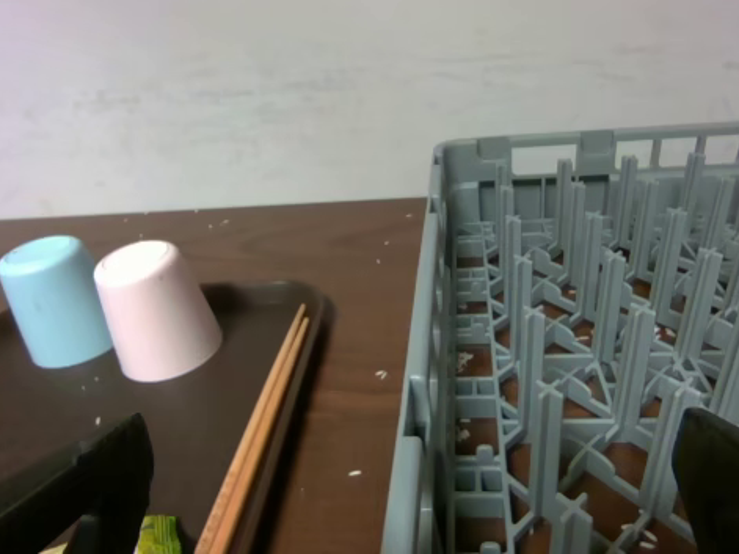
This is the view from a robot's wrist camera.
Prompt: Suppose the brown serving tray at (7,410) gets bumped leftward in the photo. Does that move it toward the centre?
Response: No

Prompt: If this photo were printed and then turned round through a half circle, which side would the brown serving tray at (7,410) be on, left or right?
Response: Right

